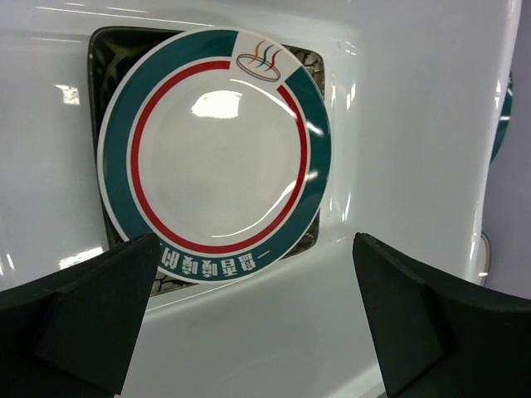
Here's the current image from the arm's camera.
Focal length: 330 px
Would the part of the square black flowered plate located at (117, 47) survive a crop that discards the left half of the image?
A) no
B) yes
A
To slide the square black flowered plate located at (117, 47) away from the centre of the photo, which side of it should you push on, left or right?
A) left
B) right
B
